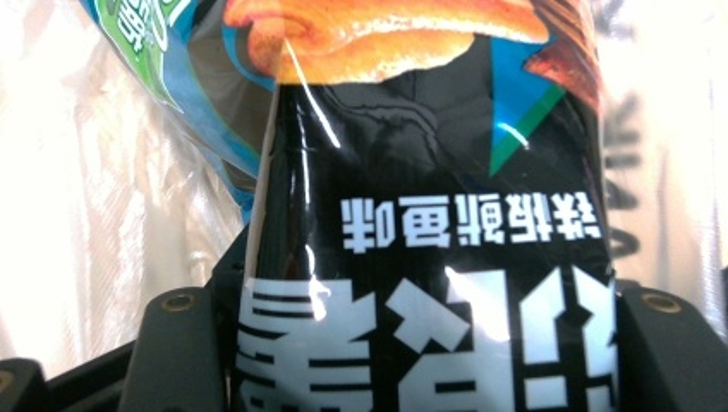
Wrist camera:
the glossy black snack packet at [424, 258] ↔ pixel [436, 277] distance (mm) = 3
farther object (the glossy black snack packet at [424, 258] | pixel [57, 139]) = pixel [57, 139]
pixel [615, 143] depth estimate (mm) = 160
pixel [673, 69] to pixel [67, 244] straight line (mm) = 229
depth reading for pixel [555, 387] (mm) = 57
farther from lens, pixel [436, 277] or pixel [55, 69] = pixel [55, 69]
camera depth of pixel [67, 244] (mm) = 130
